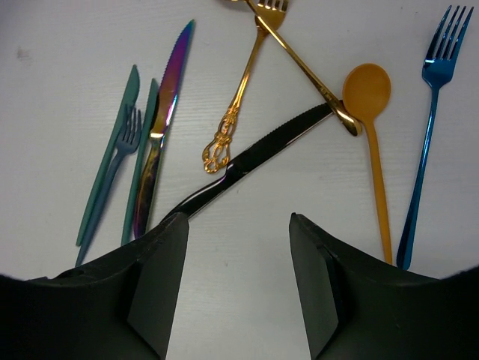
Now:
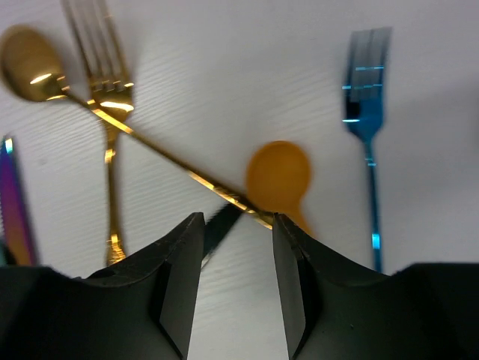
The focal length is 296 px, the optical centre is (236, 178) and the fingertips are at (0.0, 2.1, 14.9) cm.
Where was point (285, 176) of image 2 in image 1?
[374, 92]
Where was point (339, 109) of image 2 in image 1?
[421, 60]
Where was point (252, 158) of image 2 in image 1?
[351, 72]
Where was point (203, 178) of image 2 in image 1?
[313, 78]
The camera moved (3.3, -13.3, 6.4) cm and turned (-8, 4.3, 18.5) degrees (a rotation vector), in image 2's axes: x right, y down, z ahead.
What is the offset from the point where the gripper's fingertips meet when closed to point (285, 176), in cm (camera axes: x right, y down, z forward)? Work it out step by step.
In image 1: (374, 92)
Lens distortion: small
Without the rotation = (374, 92) rotated by (8, -4.3, -18.5) degrees = (314, 11)
Disparity in y = 11 - 176 = -165 px
Pixels from centre = 11 - 178 = -167 px
Depth = (focal length * move down - pixels from centre * move ahead) / disparity = (296 * (-13.3) - (-167) * 6.4) / (-165) = (-3936.8 - (-1068.8)) / (-165) = -2868 / (-165) = 17.4 cm
Right of the camera = (x - centre x) * depth / focal length = (285 - 236) * 17.4 / 296 = 2.9 cm
Down from the camera = (y - centre y) * depth / focal length = (176 - 178) * 17.4 / 296 = -0.1 cm
Offset = (right, down, depth) - fingertips = (2.9, -0.1, 17.4) - (0.0, 2.1, 14.9) = (2.9, -2.2, 2.5) cm
If I closed now, would that point be between the fingertips? no
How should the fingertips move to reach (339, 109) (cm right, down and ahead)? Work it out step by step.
In image 1: (421, 60)
Lens distortion: small
Without the rotation = (421, 60) rotated by (8, -4.3, -18.5) degrees = (350, -38)
Disparity in y = -38 - 109 = -147 px
Pixels from centre = -38 - 178 = -216 px
Depth = (focal length * move down - pixels from centre * move ahead) / disparity = (296 * (-13.3) - (-216) * 6.4) / (-147) = (-3936.8 - (-1382.4)) / (-147) = -2554.4 / (-147) = 17.4 cm
Right of the camera = (x - centre x) * depth / focal length = (339 - 236) * 17.4 / 296 = 6.1 cm
Down from the camera = (y - centre y) * depth / focal length = (109 - 178) * 17.4 / 296 = -4.1 cm
Offset = (right, down, depth) - fingertips = (6.1, -4.1, 17.4) - (0.0, 2.1, 14.9) = (6.1, -6.2, 2.5) cm
If I closed now, would that point be between the fingertips? no
